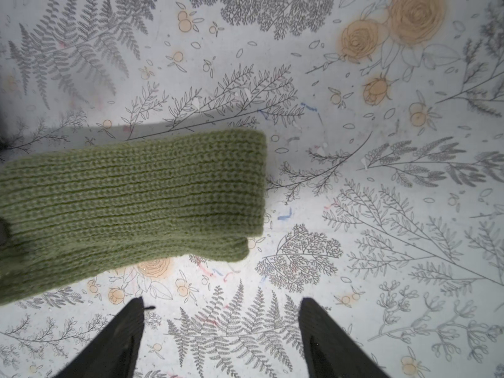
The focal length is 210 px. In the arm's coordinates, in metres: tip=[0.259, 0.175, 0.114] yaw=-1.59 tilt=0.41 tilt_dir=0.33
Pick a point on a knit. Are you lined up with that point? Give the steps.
Knit: at (97, 209)
Going straight down, the gripper lands at: (237, 246)
Offset right in the image ≈ -0.111 m
Offset up in the image ≈ 0.029 m
Image right, in the arm's axes = (cos(yaw), sin(yaw)) = (cos(-1.59), sin(-1.59)) = (-0.019, -1.000)
Image up, in the arm's axes = (-sin(yaw), cos(yaw)) = (1.000, -0.019)
Move = offset right * image right + offset up * image up = -0.111 * (-0.019, -1.000) + 0.029 * (1.000, -0.019) = (0.031, 0.110) m
New position = tip + move = (0.259, 0.175) + (0.031, 0.110) = (0.290, 0.285) m
Length of the move = sqrt(0.031^2 + 0.110^2) = 0.114 m
Lined up (within 0.02 m)? 0.114 >= 0.02, so no
